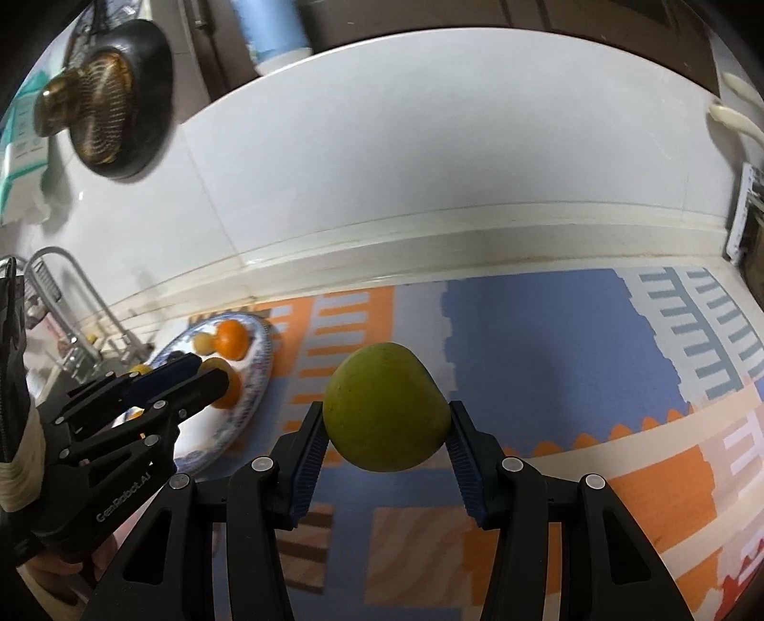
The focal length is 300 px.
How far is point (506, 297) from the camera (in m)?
0.252
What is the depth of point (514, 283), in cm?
26.1
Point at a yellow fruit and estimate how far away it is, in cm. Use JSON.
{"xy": [203, 341], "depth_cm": 28.1}
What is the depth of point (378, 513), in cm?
14.9
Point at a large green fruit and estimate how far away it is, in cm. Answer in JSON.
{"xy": [386, 412], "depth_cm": 9.3}
